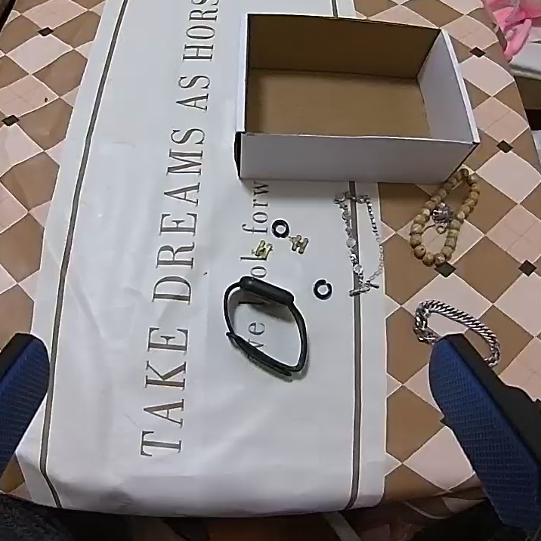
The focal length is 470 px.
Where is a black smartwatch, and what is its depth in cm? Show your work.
Pixel: (247, 283)
Endpoints: (223, 307), (308, 343)
Size in the image = √((308 − 223)² + (343 − 307)²) = 92 px
Actual size ≈ 6.7 cm
Depth = focal length × actual size ÷ size in the image = 470 × 6.7 ÷ 92 = 34.2 cm
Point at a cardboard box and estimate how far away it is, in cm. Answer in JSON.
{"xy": [339, 99], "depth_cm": 40.6}
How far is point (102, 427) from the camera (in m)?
0.295
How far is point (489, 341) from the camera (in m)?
0.315
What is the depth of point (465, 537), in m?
0.304
